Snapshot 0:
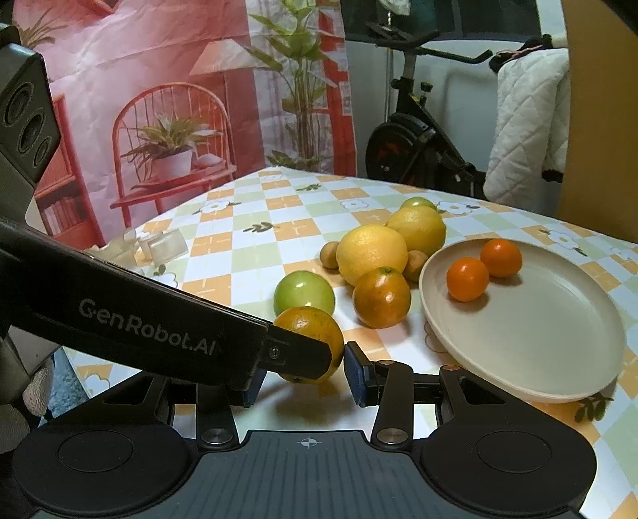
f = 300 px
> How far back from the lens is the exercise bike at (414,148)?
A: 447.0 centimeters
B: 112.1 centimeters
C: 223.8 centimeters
B: 112.1 centimeters
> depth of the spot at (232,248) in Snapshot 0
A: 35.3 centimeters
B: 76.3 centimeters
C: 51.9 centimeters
A: 35.3 centimeters
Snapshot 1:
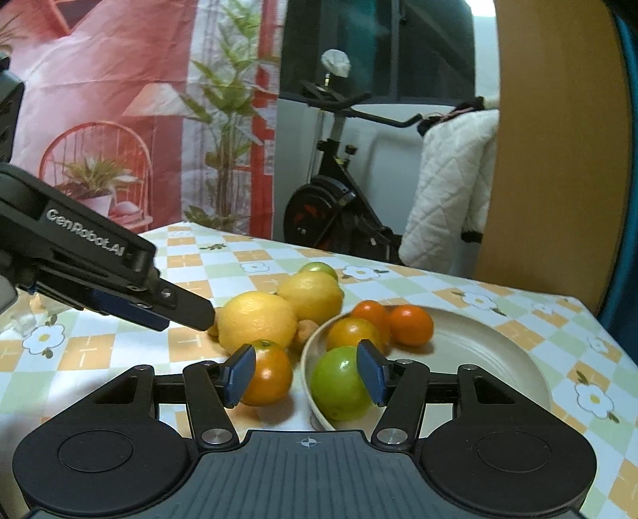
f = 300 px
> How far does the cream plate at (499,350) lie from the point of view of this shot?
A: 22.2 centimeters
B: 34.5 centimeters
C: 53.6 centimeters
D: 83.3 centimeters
A: 22.2 centimeters
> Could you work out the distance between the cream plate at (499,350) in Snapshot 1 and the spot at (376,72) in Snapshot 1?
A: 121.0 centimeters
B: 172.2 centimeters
B: 172.2 centimeters
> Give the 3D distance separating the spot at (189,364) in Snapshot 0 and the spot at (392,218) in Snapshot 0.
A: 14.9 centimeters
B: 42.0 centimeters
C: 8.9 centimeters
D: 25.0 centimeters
D: 25.0 centimeters
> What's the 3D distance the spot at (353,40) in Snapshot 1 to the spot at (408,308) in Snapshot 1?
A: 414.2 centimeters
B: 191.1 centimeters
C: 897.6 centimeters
B: 191.1 centimeters
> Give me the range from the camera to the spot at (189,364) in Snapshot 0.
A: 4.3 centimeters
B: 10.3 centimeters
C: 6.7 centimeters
C: 6.7 centimeters
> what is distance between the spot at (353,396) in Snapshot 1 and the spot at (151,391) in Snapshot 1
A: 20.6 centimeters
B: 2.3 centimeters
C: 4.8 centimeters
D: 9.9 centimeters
D: 9.9 centimeters
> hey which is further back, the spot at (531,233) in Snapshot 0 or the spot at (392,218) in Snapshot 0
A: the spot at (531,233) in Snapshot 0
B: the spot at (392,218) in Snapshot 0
A: the spot at (531,233) in Snapshot 0
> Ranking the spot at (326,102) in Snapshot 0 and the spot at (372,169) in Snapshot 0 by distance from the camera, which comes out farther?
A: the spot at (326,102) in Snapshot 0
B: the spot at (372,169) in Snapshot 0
B: the spot at (372,169) in Snapshot 0
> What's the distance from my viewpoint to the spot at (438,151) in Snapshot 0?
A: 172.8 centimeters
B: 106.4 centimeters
B: 106.4 centimeters
